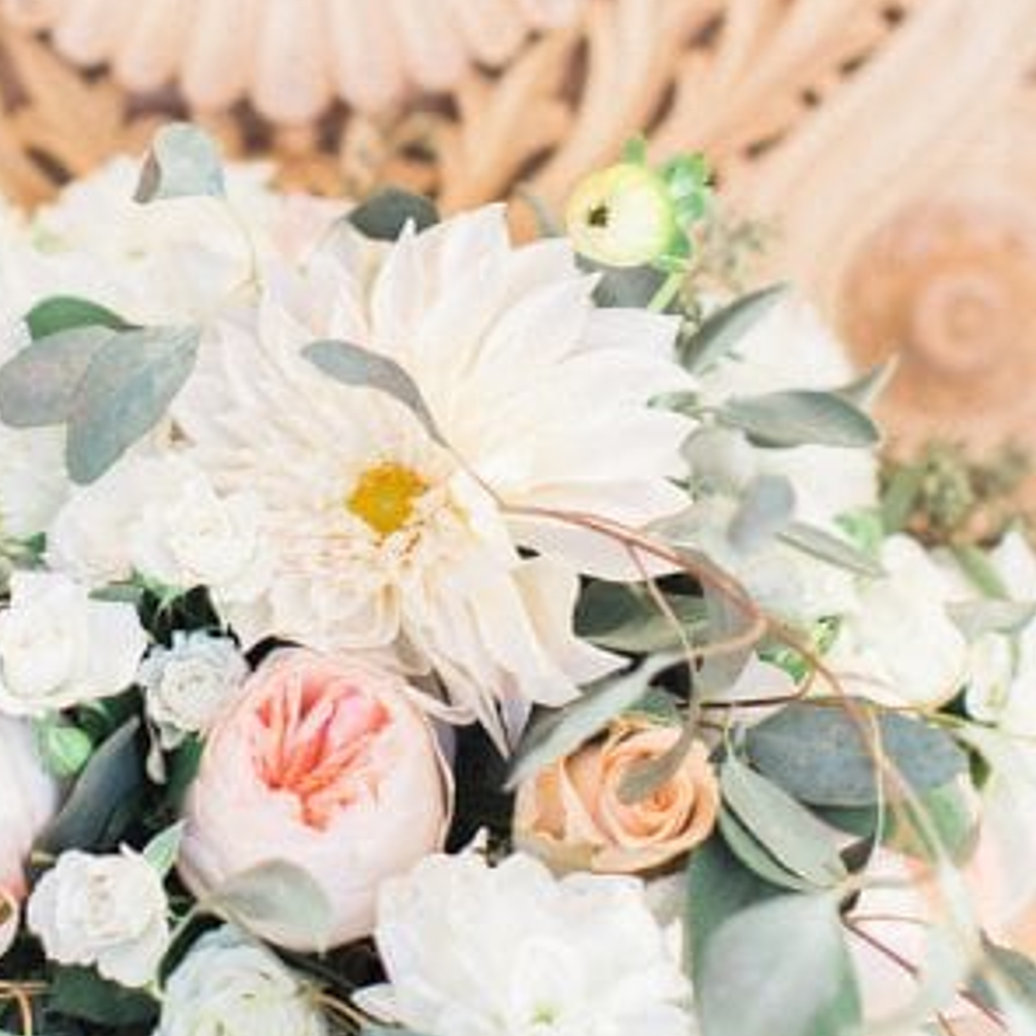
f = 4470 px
**check: width of the white dahlia at <446, 481> < 30 cm?
A: No B: Yes**
B

**Tell me the distance from the viewpoint to the white dahlia at <446, 481>.
A: 182.4 cm B: 113.0 cm C: 294.2 cm D: 70.0 cm**
B

